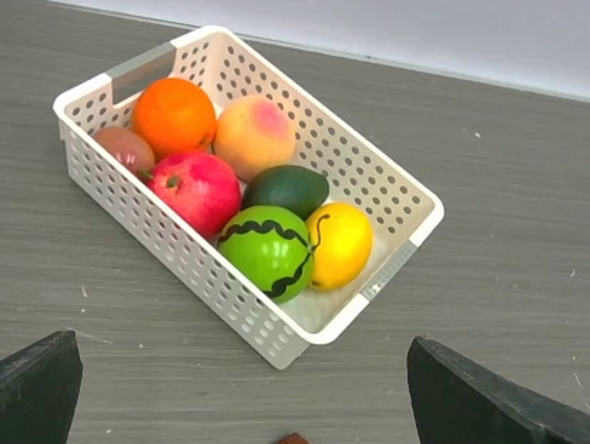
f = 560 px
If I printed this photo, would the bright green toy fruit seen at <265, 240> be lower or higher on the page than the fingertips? higher
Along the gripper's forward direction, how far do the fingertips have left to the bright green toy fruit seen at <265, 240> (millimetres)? 216
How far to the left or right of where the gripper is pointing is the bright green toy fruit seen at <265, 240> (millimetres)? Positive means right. +12
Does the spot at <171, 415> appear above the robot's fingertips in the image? no
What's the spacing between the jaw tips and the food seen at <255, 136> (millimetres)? 395
